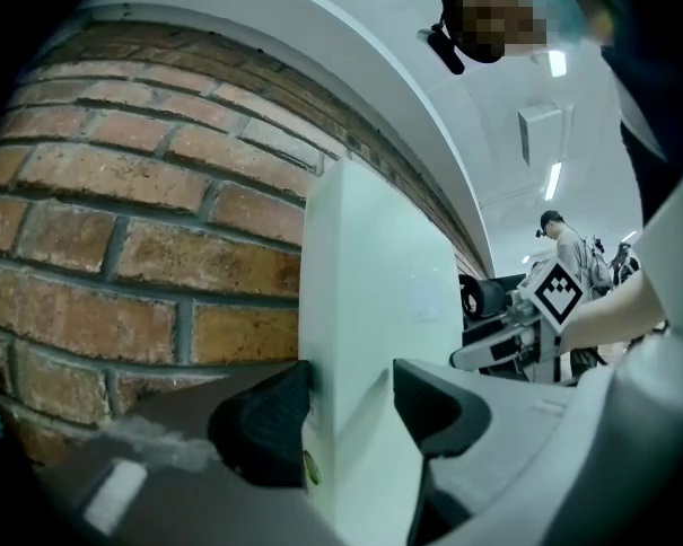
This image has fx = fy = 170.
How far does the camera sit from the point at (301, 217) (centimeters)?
In this image, the depth of the point at (301, 217) is roughly 18.7 centimeters.
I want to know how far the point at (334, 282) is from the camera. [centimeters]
Relative to the camera, the point at (334, 282) sits at a depth of 8.9 centimeters.
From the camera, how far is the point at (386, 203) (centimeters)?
From where the picture was taken, the point at (386, 203) is about 11.7 centimeters away.
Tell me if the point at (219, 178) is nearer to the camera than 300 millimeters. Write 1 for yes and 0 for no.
1
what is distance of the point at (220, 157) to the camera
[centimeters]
Relative to the camera, the point at (220, 157) sits at a depth of 13.3 centimeters.
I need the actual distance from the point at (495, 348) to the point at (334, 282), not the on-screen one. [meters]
The point at (334, 282) lies at a distance from the point at (495, 348) of about 0.197 meters.
